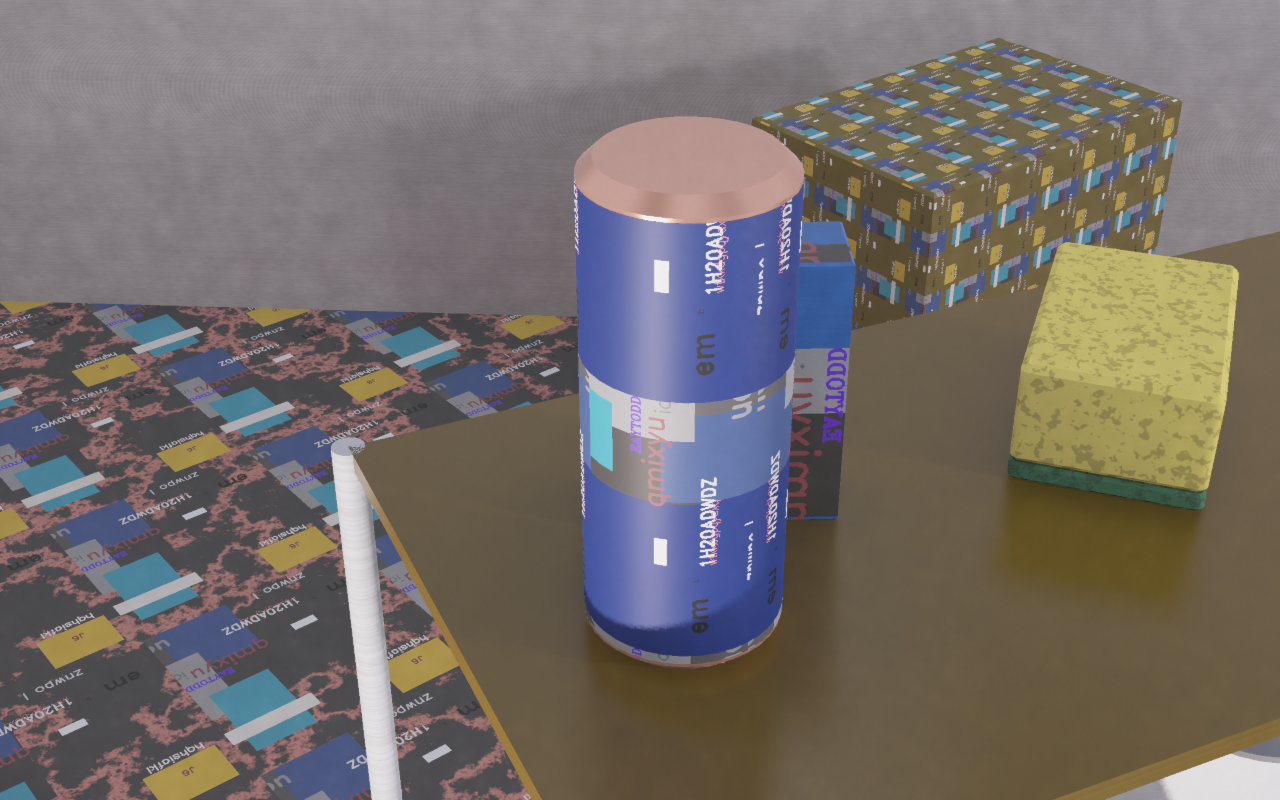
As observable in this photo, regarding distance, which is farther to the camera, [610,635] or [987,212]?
[987,212]

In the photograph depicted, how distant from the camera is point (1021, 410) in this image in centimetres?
49.8

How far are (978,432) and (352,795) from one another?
6.163ft

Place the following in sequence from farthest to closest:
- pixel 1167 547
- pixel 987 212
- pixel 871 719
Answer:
1. pixel 987 212
2. pixel 1167 547
3. pixel 871 719

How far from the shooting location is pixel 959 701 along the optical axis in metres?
0.426

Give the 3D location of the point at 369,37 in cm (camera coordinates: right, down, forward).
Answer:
(-50.1, -67.2, 312.8)

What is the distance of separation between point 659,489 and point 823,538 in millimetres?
97

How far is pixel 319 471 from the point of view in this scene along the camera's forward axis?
2.935 m

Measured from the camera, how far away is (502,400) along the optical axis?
3.135 meters

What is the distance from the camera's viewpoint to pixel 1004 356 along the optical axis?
1.884 feet

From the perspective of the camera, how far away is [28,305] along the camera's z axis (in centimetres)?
345.6

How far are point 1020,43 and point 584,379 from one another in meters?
2.817

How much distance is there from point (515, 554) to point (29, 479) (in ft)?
8.671

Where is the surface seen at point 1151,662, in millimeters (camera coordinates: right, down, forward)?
(133, 68, 439)

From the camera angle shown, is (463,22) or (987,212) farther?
(463,22)

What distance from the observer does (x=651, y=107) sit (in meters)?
3.166

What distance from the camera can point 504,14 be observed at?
10.134 feet

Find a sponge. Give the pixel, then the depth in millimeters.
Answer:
(1126,375), 486 millimeters
